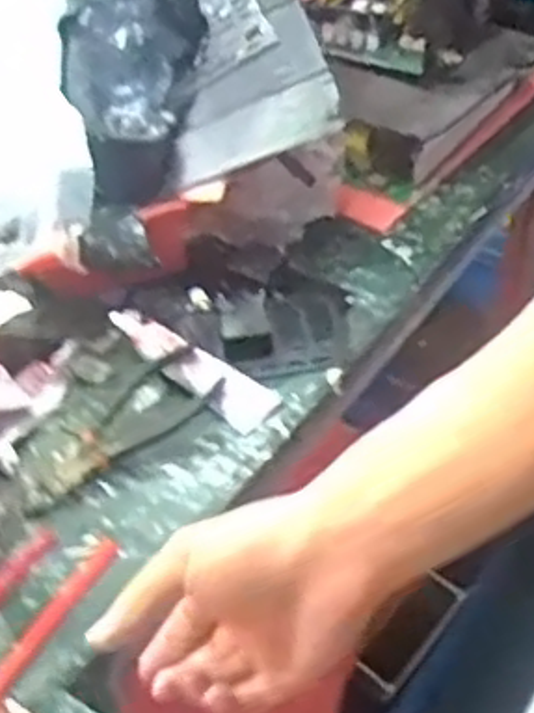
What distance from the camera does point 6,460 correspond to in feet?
2.21

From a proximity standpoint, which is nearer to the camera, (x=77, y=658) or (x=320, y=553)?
(x=320, y=553)

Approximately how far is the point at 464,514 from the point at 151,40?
1.760 feet

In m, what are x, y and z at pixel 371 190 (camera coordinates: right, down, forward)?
(0.083, -0.130, 0.867)

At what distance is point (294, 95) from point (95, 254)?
0.615 ft

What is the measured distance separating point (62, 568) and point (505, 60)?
1.977 ft

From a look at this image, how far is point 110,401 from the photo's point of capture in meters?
0.74

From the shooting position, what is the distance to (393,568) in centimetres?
43.5

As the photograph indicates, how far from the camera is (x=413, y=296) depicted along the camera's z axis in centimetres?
81.5

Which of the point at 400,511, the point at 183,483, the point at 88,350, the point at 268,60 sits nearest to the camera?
the point at 400,511

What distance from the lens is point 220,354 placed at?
0.75 metres

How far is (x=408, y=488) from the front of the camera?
0.42 m

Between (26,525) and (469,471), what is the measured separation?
0.33m

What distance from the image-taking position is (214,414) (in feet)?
2.33

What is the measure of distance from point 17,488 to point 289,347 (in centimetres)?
21.5

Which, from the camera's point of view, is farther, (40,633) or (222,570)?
(40,633)

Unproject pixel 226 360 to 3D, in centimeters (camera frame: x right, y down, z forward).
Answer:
(-2.9, 0.3, 75.1)

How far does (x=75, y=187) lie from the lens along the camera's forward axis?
2.412ft

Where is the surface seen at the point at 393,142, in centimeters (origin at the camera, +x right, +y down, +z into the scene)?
(10.3, -17.3, 89.5)

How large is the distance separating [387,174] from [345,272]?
131 millimetres

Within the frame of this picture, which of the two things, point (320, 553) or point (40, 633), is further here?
point (40, 633)

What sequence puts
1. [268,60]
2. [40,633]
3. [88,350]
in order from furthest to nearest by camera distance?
[268,60], [88,350], [40,633]

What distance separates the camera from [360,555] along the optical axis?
43.2cm
